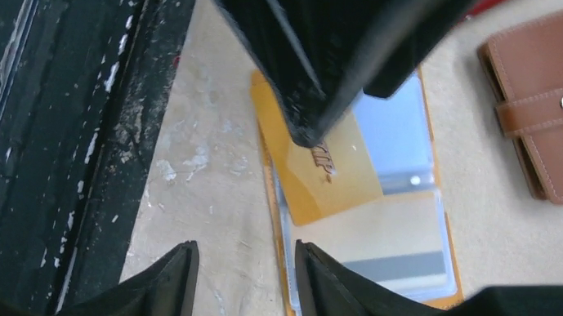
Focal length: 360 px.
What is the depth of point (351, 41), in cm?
9.7
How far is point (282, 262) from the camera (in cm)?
21.1
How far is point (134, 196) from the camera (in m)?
0.232
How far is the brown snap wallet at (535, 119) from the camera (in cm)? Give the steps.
Actual span ≈ 10.3 cm
Edge pixels: (535, 20), (535, 197)
Apparent span = 197 - 20 = 177 px
Distance from the camera = focal length × actual span / apparent span = 360 × 10.3 / 177 = 20.9 cm
